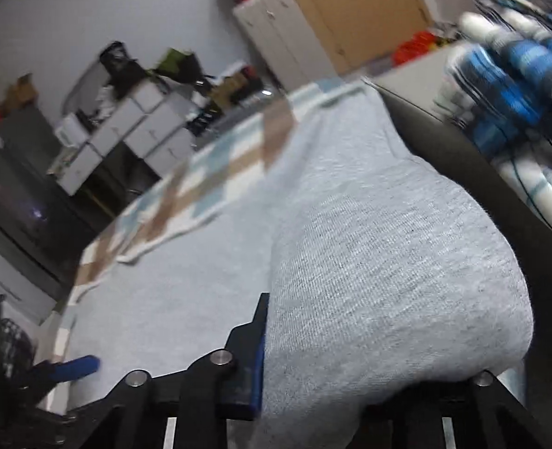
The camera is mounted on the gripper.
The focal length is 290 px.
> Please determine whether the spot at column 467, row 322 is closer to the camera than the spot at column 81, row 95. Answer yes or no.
Yes.
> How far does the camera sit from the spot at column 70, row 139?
About 4.1 ft.
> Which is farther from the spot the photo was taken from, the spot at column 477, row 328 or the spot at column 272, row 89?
The spot at column 272, row 89.
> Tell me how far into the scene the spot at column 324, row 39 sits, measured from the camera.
About 5.0 ft.
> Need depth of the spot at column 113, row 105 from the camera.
About 4.2 ft.
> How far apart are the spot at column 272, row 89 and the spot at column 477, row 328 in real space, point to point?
About 4.1 ft.
